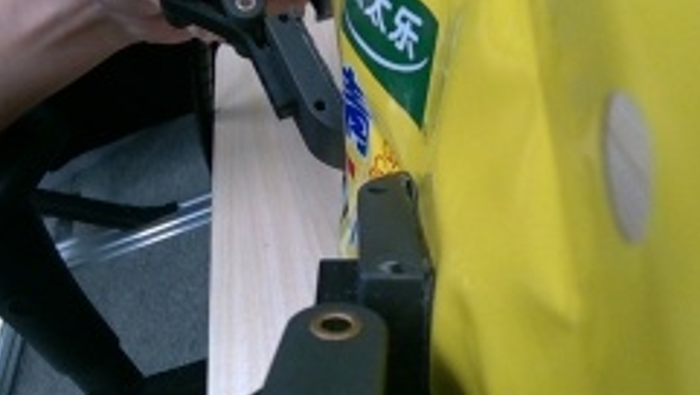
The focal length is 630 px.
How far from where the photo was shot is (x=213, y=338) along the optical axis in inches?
10.89

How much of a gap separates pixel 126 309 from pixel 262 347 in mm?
1045

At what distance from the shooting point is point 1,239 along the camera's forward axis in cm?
43.7

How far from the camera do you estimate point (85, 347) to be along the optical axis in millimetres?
535

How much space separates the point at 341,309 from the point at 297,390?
1.5 cm

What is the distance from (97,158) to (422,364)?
5.363ft

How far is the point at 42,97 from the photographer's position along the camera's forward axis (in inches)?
13.54

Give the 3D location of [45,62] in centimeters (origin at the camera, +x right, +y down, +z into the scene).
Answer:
(-15.4, -6.9, 31.9)

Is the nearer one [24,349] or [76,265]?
[24,349]

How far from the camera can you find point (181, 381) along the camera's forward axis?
398 mm

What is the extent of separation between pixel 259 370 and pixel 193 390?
0.145 meters

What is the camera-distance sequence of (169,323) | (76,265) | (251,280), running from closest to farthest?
(251,280) → (169,323) → (76,265)

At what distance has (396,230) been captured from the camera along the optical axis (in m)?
0.093

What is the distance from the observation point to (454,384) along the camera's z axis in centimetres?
8.0

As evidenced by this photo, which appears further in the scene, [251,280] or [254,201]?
[254,201]

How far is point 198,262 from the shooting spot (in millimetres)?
1225

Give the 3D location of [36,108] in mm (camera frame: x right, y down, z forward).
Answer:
(-195, -55, 394)

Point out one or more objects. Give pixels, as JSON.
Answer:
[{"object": "pouch", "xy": [556, 146]}]
